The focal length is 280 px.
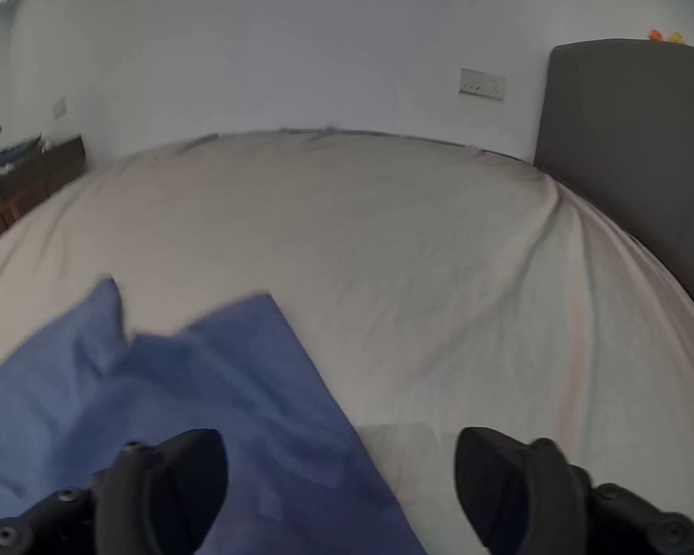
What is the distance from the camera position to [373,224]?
0.321 metres

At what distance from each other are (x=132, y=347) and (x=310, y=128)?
98.4 centimetres

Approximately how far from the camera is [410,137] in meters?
0.813

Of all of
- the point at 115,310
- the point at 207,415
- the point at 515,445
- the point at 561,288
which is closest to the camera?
the point at 515,445

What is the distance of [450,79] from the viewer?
81.1 centimetres

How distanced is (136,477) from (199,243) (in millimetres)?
284

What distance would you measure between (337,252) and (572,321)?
0.761 feet

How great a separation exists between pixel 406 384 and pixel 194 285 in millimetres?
204

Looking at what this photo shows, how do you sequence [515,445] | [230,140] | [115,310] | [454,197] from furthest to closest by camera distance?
[230,140] → [454,197] → [115,310] → [515,445]

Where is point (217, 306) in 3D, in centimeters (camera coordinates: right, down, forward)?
(-10.4, 2.2, 21.0)

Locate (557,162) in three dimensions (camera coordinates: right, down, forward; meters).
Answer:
(0.703, -0.407, 0.722)

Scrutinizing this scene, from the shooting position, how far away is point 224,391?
6.99 inches

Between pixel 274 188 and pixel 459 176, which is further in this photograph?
pixel 459 176

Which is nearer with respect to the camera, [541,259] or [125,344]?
[125,344]

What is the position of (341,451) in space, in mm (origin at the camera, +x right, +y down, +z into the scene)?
(-3, 92, 129)

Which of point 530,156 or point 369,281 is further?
point 530,156

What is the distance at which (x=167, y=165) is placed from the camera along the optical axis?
676 mm

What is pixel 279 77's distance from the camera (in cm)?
87.4

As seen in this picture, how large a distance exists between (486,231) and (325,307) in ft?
0.749

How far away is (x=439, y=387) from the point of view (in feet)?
0.507

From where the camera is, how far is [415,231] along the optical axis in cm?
30.9

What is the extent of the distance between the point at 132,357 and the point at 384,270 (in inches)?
8.69

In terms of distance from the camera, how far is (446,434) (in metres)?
0.130
